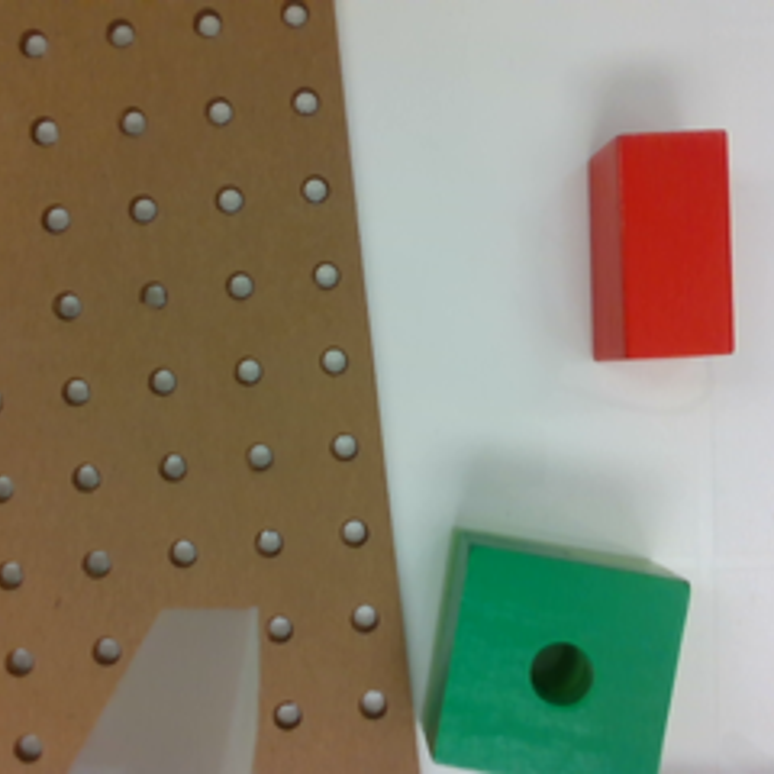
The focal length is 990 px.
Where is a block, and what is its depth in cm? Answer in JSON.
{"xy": [559, 669], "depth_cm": 27.2}
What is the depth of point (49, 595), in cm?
28.2
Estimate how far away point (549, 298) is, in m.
0.284
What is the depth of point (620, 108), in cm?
28.3
